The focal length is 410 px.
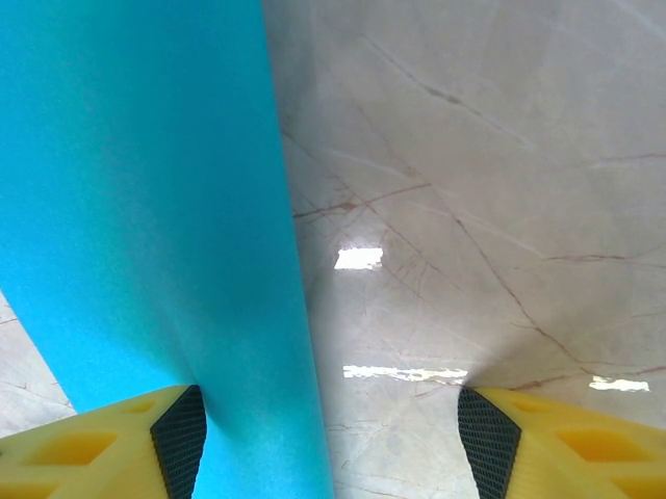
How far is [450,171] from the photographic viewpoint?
64 millimetres

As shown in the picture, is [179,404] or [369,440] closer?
[179,404]

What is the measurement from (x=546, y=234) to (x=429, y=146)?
24mm

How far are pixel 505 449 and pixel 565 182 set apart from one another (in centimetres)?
4.8

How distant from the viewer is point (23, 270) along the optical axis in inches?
3.87

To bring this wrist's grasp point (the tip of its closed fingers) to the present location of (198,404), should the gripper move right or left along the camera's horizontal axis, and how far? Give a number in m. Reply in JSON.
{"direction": "left", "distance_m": 0.030}

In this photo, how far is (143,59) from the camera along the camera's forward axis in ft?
0.209

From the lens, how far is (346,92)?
6.2 centimetres

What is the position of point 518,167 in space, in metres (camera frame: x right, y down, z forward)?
(0.029, -0.013, 0.062)

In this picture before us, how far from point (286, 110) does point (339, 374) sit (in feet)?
0.197

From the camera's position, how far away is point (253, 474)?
110 mm

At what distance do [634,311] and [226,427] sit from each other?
0.092m

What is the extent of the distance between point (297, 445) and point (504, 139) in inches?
3.35

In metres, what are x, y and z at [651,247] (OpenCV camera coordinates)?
(0.051, 0.000, 0.064)

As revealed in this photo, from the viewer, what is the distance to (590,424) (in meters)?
0.068

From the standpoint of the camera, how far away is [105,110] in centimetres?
7.0

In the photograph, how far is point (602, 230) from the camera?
64 mm

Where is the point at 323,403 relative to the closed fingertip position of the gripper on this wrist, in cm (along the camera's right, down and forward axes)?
(-0.3, 0.3, 1.0)

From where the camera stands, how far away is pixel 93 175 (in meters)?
0.078

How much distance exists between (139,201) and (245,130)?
2.7 centimetres

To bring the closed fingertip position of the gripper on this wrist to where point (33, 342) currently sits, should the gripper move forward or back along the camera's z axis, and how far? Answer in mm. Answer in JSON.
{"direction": "forward", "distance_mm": 24}

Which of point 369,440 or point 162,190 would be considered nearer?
point 162,190

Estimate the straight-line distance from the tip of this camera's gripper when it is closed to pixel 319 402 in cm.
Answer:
1.0

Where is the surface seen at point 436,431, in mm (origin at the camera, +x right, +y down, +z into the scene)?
(26, 44, 98)

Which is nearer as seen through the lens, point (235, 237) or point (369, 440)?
point (235, 237)
